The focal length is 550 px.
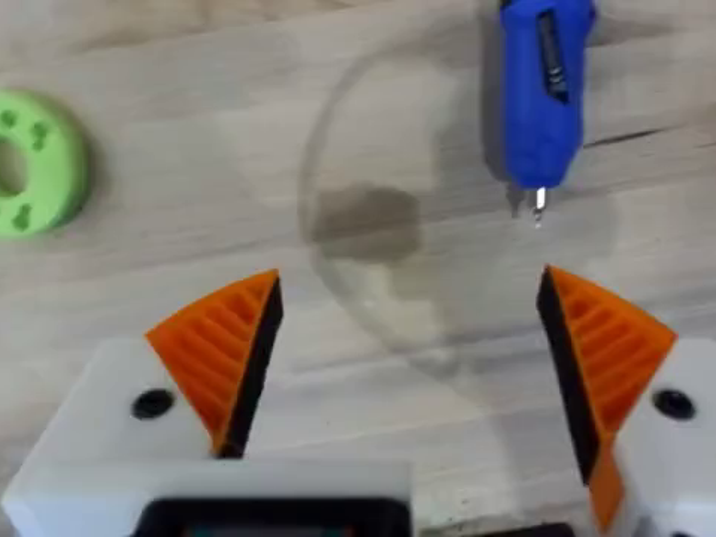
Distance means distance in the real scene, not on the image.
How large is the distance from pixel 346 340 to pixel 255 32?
20.7cm

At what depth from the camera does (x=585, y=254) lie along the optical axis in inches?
13.98

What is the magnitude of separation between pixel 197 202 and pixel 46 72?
0.389ft

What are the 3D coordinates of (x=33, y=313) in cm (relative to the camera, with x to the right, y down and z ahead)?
(-21.9, 3.1, 38.8)

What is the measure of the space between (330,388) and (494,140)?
203mm

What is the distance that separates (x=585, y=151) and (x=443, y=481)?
10.03 inches

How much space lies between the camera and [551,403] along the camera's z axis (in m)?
0.382

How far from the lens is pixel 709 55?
32.2 centimetres

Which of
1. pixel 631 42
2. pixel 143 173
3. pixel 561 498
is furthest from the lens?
pixel 561 498

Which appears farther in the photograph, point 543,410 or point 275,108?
point 543,410

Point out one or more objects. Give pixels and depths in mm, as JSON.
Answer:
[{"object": "blue screwdriver", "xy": [545, 82], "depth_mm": 291}]

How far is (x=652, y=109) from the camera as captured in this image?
0.331 metres

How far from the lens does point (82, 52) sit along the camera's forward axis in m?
0.347

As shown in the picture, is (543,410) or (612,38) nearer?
(612,38)

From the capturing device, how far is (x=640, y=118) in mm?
333

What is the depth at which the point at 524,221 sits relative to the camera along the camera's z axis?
0.353 metres

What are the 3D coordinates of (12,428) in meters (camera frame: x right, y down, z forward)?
(-0.245, 0.114, 0.410)

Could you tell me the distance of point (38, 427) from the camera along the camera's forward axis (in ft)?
1.344
